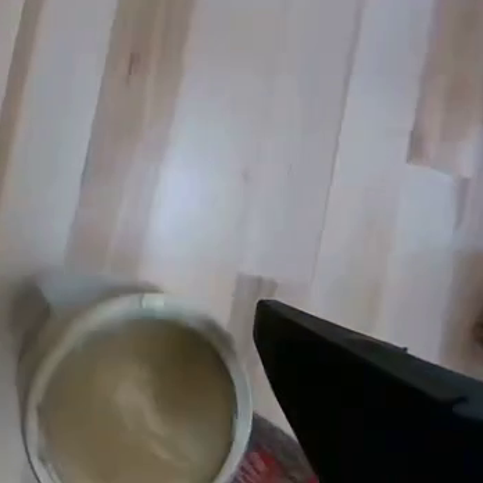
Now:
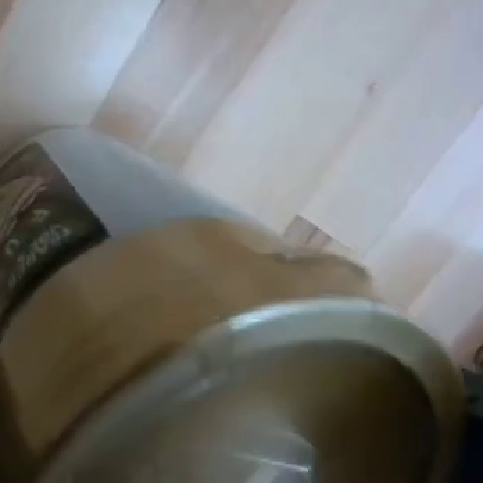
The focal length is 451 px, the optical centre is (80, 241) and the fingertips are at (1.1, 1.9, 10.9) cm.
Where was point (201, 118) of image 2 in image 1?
[138, 231]
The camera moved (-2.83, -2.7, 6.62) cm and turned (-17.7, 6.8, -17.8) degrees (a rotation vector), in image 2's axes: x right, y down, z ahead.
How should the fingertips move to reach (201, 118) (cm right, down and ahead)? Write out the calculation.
Match in image 1: (138, 231)
Lens distortion: small
With the camera's turn undone = (138, 231) rotated by (17.7, -6.8, 17.8) degrees = (109, 100)
Shift in x = 109 - 201 = -92 px
Pixels from centre = 109 - 80 = 29 px
Depth = (focal length × move right - pixels from centre × move ahead) / shift = (451 × (-2.83) - 29 × 6.62) / (-92) = (-1276.33 - 191.98) / (-92) = -1468.31 / (-92) = 16.0 cm
Right of the camera = (x - centre x) × depth / focal length = (201 - 80) × 16.0 / 451 = 4.3 cm
Down from the camera = (y - centre y) × depth / focal length = (118 - 241) × 16.0 / 451 = -4.4 cm
From the fingertips = (right, down, depth) - fingertips = (4.3, -4.4, 16.0) - (1.1, 1.9, 10.9) = (3.2, -6.3, 5.1) cm
Between the fingers? no
